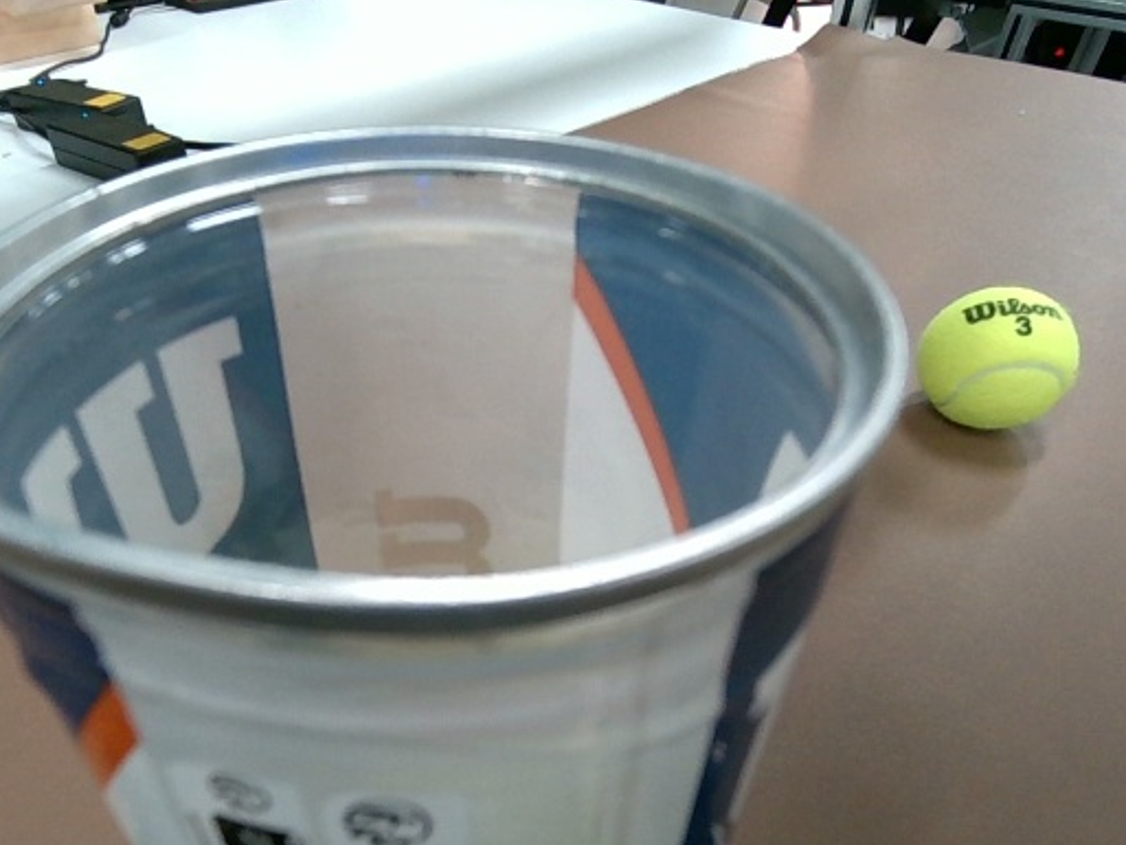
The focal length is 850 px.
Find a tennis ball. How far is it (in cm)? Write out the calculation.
Position in the image: (997, 358)
Edges: (998, 288), (998, 429)
Span in pixels = 429 - 288 = 141 px
True span: about 6.6 cm
Distance = focal length * true span / span in pixels = 850 * 6.6 / 141 = 39.8 cm
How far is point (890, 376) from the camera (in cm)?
9.2
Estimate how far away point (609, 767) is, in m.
0.078
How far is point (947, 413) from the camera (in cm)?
41.6
